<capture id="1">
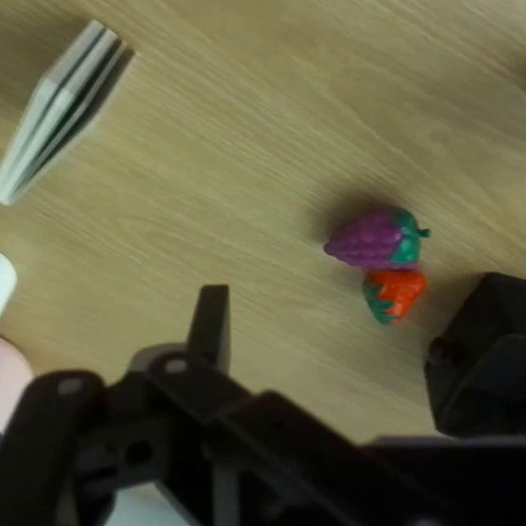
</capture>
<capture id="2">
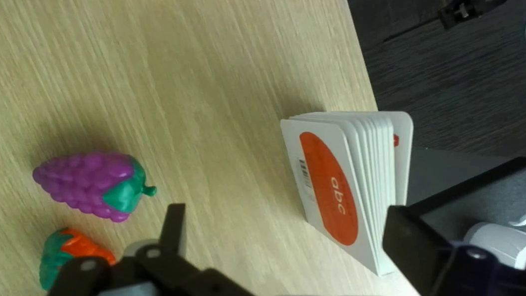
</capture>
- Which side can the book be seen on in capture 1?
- Left
